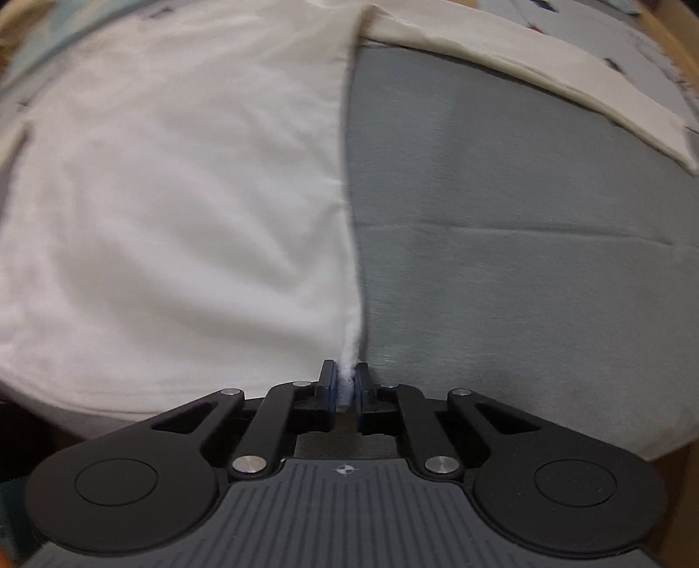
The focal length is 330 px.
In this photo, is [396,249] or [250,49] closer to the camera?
[396,249]

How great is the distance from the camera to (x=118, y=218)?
9.23 inches

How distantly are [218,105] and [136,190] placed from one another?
11.2 centimetres

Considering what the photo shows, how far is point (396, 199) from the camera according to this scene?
8.77 inches

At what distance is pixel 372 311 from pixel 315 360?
5.5 cm

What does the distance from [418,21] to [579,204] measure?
0.278 meters

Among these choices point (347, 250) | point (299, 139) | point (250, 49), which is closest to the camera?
point (347, 250)

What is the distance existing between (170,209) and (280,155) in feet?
0.325

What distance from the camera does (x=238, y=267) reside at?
0.211 metres

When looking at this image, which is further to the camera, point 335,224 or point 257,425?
point 335,224

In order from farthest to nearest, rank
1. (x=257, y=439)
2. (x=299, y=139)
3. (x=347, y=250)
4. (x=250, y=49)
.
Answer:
(x=250, y=49), (x=299, y=139), (x=347, y=250), (x=257, y=439)

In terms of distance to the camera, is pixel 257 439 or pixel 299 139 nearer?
pixel 257 439

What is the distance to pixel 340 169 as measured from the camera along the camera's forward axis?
0.234m

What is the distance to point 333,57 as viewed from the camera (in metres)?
0.268

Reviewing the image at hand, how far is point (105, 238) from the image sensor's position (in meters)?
0.228

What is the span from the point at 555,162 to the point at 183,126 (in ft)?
1.132

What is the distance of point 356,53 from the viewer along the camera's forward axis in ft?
0.886

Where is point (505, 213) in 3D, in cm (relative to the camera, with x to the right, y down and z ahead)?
(11.8, -6.1, 21.9)

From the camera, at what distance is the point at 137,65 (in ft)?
0.960

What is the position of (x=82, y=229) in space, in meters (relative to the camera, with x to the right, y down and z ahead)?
(-0.255, -0.063, 0.236)

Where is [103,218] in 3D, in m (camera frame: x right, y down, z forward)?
(-0.224, -0.070, 0.236)

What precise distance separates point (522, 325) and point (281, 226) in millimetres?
178

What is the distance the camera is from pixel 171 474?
5.0cm
